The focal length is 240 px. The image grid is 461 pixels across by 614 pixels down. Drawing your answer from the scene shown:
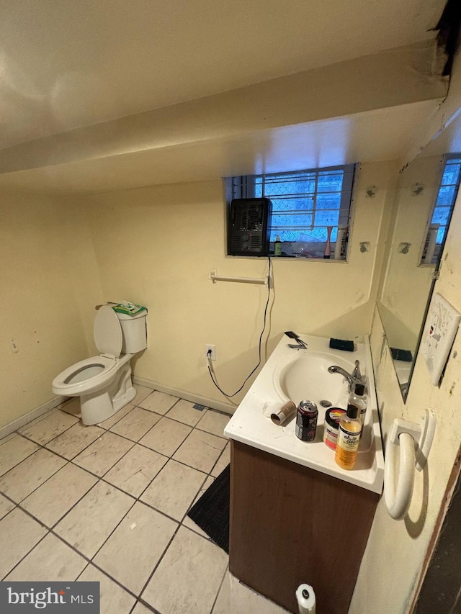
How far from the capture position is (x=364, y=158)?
110 cm

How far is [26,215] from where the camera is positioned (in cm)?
172

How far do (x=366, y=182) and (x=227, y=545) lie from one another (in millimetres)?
1924

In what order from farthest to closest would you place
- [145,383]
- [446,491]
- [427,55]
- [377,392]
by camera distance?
[145,383]
[377,392]
[427,55]
[446,491]

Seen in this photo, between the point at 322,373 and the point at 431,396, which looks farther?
the point at 322,373

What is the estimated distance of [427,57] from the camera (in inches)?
22.5

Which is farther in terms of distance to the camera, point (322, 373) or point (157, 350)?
point (157, 350)

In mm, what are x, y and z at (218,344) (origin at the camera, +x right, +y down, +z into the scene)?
(-92, 290, 1819)

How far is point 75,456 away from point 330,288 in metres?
2.00

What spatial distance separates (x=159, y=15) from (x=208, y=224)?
1.04 metres

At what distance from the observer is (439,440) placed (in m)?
0.40

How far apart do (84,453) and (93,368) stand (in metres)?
0.62

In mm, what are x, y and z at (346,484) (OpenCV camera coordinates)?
(341, 522, 693)

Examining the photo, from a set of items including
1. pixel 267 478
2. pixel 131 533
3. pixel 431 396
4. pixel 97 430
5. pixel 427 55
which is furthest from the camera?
pixel 97 430

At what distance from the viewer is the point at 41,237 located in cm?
183

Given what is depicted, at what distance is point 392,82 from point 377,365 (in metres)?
0.98

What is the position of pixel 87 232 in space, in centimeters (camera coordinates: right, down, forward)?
(-123, -64, 202)

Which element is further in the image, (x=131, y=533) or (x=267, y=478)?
(x=131, y=533)

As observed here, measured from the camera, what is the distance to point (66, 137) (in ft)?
3.49

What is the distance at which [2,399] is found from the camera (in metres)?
1.72

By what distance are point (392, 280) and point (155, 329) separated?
1.74 metres

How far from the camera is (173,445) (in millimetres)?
1668

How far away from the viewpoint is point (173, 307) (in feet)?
6.24
